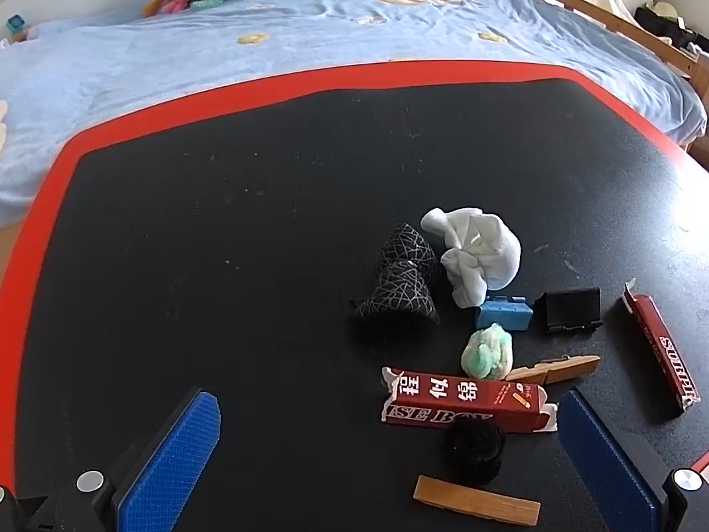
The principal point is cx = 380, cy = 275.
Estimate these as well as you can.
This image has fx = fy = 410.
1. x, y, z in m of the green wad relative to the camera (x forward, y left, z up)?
(0.197, -0.050, -0.036)
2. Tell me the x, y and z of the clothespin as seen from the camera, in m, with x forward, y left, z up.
(0.199, -0.091, -0.046)
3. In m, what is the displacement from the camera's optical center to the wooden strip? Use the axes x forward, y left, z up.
(0.163, -0.040, -0.100)
